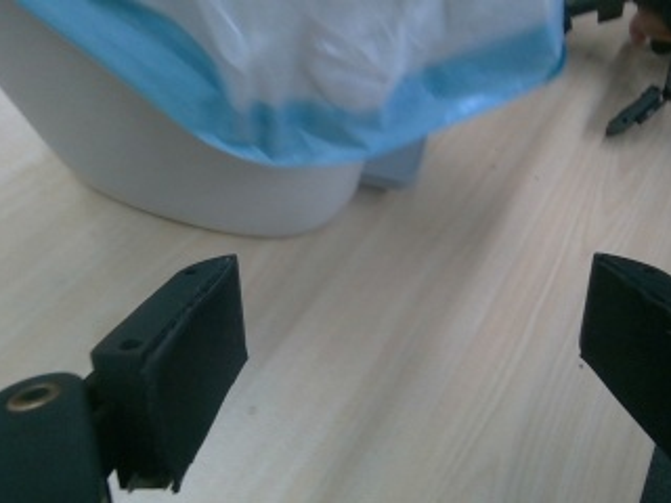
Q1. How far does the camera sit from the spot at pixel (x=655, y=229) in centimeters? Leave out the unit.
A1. 28.9

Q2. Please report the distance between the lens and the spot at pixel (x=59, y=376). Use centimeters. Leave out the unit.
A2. 6.7

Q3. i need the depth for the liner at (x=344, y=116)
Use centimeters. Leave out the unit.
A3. 12.7

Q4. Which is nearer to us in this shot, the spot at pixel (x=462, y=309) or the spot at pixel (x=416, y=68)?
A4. spot at pixel (x=416, y=68)

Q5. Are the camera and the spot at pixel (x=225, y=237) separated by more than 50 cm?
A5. No.

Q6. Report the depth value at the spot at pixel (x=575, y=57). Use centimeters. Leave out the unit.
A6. 36.2

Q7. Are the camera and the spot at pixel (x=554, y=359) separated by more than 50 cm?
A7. No.

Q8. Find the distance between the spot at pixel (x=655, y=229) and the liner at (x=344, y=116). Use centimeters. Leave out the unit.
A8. 26.8

